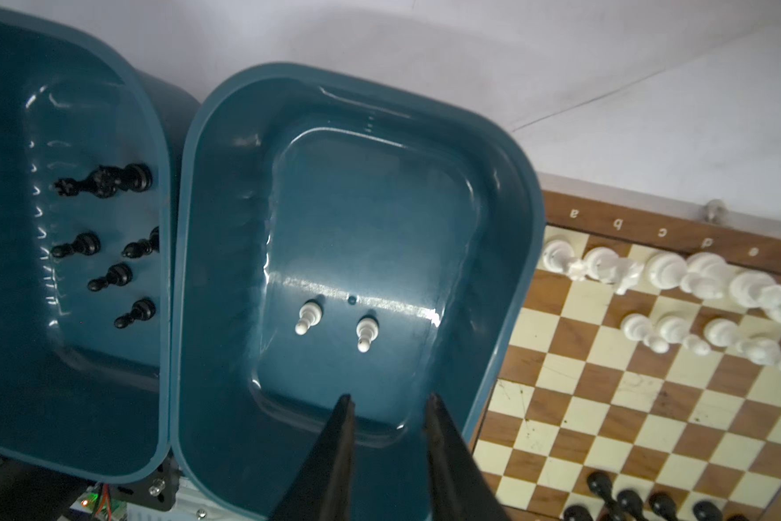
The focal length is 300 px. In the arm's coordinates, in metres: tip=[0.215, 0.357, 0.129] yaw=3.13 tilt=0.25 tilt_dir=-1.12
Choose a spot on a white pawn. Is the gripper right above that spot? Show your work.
White pawn: pixel (637, 328)
Where the gripper would land: (403, 278)
Gap right in the image ≈ 0.141 m
Gap up in the image ≈ -0.018 m
Image right, in the arm's axes = (cos(yaw), sin(yaw)) = (cos(3.13), sin(3.13)) = (-1.000, 0.012)
Image up, in the arm's axes = (-sin(yaw), cos(yaw)) = (-0.012, -1.000)
Move = gap right × image right + gap up × image up = 0.141 × (-1.000, 0.012) + (-0.018) × (-0.012, -1.000) = (-0.141, 0.020) m
Goal = tip + move = (0.215, 0.357) + (-0.141, 0.020) = (0.074, 0.377) m
Distance to move = √((-0.141)² + 0.020²) = 0.142 m
Lined up (within 0.02 m)? 0.142 ≥ 0.02, so no
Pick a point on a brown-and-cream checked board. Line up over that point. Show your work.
Brown-and-cream checked board: pixel (693, 426)
Where the gripper would land: (403, 278)
Gap right in the image ≈ 0.195 m
Gap up in the image ≈ -0.088 m
Image right, in the arm's axes = (cos(yaw), sin(yaw)) = (cos(3.13), sin(3.13)) = (-1.000, 0.012)
Image up, in the arm's axes = (-sin(yaw), cos(yaw)) = (-0.012, -1.000)
Move = gap right × image right + gap up × image up = 0.195 × (-1.000, 0.012) + (-0.088) × (-0.012, -1.000) = (-0.194, 0.090) m
Goal = tip + move = (0.215, 0.357) + (-0.194, 0.090) = (0.021, 0.447) m
Distance to move = √((-0.194)² + 0.090²) = 0.214 m
Lined up before the move (within 0.02 m)? 0.214 ≥ 0.02, so no
